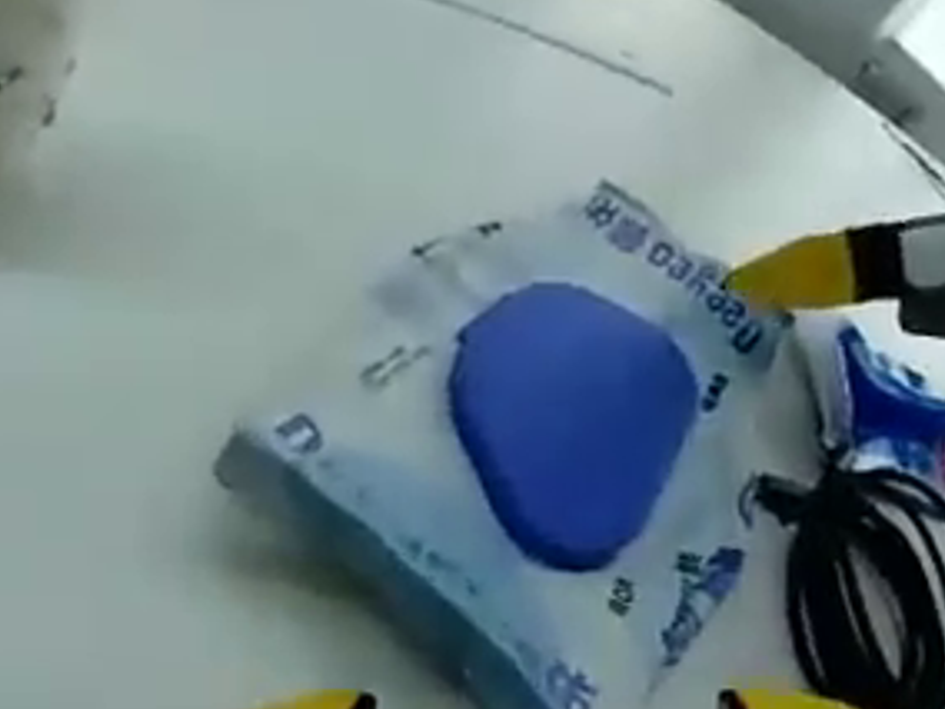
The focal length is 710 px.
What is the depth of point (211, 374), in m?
0.15
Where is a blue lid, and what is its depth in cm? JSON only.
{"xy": [570, 394], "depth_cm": 19.6}
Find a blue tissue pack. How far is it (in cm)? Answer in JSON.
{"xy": [517, 447], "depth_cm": 17.2}
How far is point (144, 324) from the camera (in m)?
0.15
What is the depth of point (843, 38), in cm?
250.2
